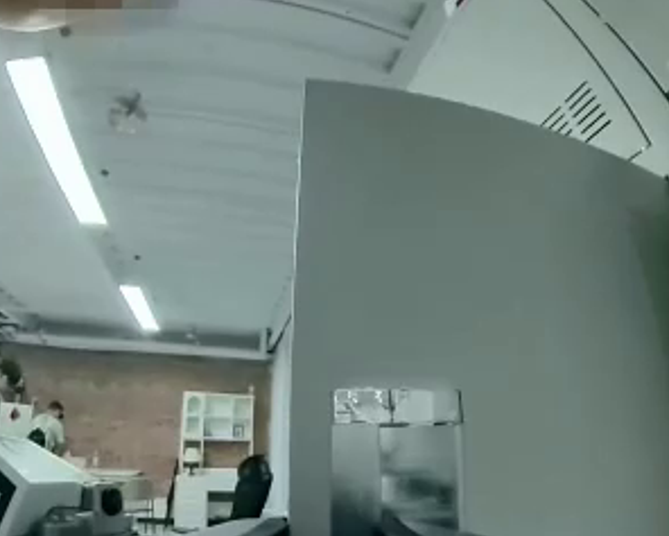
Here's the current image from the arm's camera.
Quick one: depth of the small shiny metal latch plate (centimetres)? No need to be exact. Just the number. 9
